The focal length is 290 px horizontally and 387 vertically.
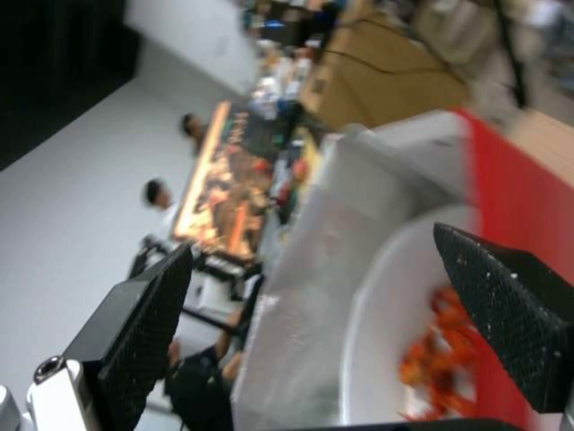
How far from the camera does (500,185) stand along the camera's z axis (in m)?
0.171

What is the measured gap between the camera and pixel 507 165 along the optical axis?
0.175 m

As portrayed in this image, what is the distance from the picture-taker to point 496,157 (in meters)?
0.172

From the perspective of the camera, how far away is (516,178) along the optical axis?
0.581ft

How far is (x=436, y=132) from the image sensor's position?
8.25 inches
